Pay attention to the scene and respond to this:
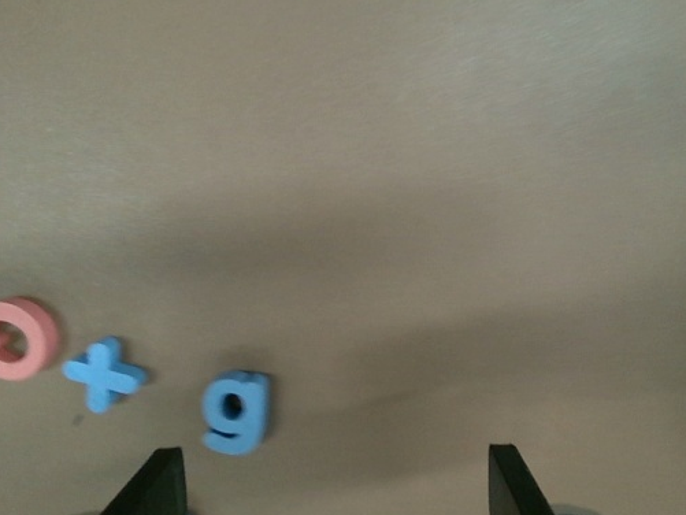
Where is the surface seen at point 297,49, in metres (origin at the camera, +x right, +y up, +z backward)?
(-0.016, 0.073, -0.188)

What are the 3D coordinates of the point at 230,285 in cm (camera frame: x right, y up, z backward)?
(-4.3, -1.1, -20.8)

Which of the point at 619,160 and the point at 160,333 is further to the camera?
the point at 160,333

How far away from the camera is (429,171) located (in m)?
0.19

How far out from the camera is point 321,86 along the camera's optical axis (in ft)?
0.62

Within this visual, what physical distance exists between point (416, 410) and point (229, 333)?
0.08 metres

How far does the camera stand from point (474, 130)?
0.19 m

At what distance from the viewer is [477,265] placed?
19.6 cm

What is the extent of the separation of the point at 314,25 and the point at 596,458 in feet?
0.65

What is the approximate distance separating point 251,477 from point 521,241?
5.79 inches

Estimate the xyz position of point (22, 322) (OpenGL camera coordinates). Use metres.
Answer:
(-0.125, -0.025, -0.212)

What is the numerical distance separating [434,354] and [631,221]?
0.289 ft

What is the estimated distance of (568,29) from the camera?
0.18 meters

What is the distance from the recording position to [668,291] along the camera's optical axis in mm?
191

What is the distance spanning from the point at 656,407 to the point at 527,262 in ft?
0.26

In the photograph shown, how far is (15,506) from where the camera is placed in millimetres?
239

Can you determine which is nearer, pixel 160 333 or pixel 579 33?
pixel 579 33

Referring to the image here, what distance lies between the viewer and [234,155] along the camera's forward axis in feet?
0.65

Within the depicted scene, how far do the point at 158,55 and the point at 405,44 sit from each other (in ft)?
0.29

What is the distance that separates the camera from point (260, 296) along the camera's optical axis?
208 millimetres
